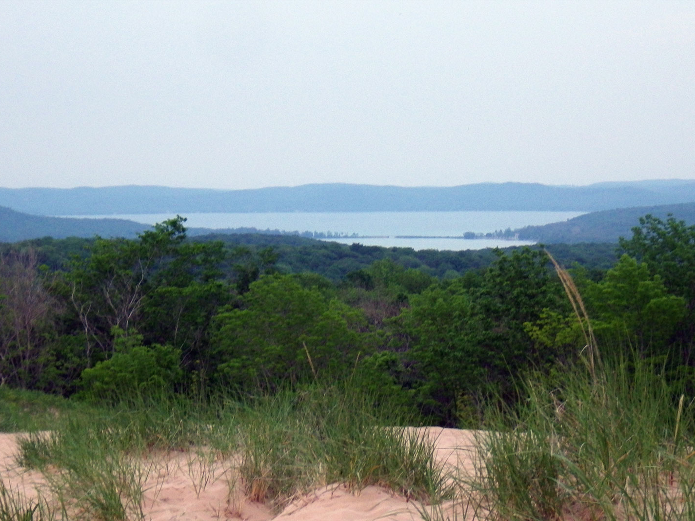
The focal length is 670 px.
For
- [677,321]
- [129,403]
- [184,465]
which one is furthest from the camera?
[677,321]

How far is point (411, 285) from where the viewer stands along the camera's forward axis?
56008mm

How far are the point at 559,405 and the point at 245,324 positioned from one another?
86.6 feet

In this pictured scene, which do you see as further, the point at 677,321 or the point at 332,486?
the point at 677,321

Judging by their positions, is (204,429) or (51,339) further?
(51,339)

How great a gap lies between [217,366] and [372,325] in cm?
1034

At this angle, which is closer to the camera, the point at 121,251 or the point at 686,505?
the point at 686,505

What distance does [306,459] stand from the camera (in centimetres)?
432

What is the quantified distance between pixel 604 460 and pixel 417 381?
27707mm

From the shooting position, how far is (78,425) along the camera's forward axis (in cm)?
565

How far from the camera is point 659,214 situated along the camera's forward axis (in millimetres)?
79962

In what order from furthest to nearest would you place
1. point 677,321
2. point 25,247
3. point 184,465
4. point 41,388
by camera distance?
point 25,247 > point 41,388 > point 677,321 > point 184,465

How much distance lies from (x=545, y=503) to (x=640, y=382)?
3.09ft

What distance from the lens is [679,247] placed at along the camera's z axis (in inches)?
1256

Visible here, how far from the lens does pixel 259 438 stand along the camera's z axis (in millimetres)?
4520

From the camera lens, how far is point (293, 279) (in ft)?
102

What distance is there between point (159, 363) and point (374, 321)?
1539 cm

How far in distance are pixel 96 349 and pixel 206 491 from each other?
31.1 metres

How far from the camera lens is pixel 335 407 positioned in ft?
15.4

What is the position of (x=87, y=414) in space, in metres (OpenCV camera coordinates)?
(-2.38, 1.41, 6.06)

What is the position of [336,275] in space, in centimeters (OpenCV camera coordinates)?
(-125, 170, 7699)

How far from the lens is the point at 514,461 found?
3.17 metres

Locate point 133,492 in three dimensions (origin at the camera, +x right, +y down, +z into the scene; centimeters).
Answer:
(-129, 140, 399)
